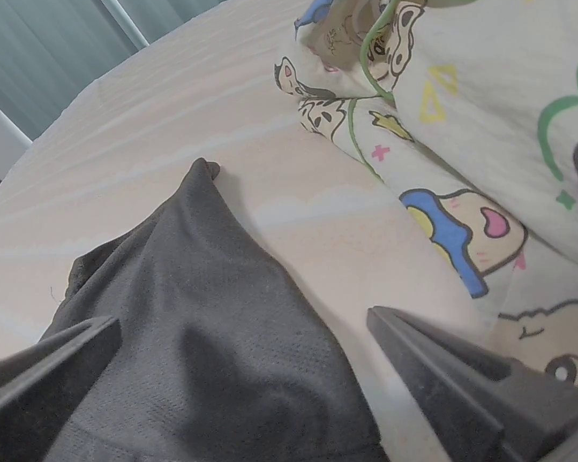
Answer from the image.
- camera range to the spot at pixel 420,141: 93 millimetres
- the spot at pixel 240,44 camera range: 314 millimetres
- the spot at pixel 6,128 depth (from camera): 1383 millimetres
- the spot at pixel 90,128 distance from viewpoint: 412 millimetres
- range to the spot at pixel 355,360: 87 millimetres
